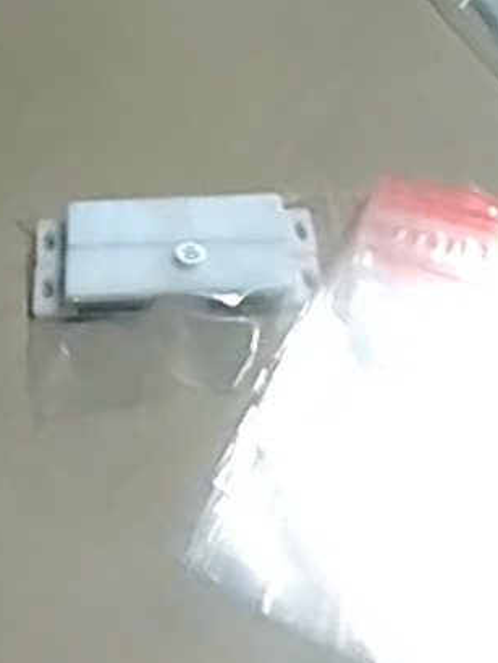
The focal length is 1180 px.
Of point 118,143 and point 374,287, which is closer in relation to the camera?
point 374,287

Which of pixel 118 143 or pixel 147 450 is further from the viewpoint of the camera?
pixel 118 143

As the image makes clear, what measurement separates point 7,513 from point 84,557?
1.02 inches

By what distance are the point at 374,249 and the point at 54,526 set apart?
12.9 cm

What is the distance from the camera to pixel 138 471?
0.350 meters

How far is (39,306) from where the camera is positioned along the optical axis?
0.377 meters

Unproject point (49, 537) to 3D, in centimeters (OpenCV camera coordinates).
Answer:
(-5.6, 5.7, 33.7)

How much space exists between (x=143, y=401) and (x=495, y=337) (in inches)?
4.21

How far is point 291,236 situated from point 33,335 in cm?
9.2

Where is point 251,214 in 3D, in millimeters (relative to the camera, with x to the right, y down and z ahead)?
(1, -39, 394)

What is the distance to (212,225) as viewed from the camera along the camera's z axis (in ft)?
1.271

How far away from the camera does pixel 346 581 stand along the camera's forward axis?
329 mm

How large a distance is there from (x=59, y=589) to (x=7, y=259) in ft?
0.377

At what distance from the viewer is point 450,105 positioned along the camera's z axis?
0.440 meters

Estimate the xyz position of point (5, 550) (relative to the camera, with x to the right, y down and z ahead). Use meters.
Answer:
(-0.068, 0.060, 0.333)

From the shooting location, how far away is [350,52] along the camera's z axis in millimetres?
456

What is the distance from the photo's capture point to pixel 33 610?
32.4 centimetres

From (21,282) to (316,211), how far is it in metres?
0.105

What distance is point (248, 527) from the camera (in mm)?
335

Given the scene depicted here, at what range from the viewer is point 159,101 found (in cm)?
43.7
